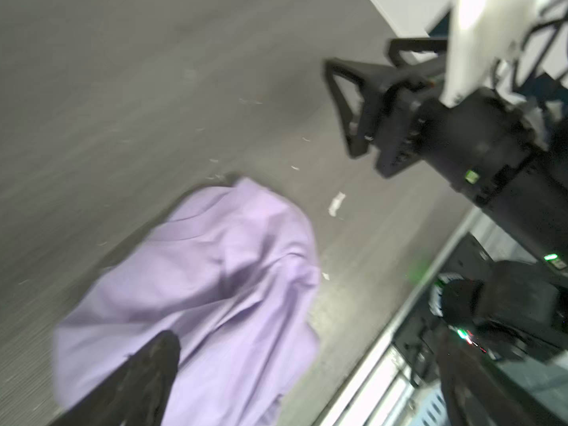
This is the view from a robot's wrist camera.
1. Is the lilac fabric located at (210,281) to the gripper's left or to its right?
left
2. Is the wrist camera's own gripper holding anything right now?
No, nothing visible.
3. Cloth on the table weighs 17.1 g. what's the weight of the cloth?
The cloth weighs 17.1 g.
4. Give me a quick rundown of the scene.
A crumpled lilac cloth lies on a dark grey-brown surface. A black robot arm with a gripper reaches in from the right, with cables around it and some blurry dark equipment below. Dark, blurry gripper fingers show at the bottom edge.
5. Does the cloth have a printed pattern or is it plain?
Plain, with folds and wrinkles
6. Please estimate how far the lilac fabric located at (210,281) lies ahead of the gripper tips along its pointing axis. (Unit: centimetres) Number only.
14.3
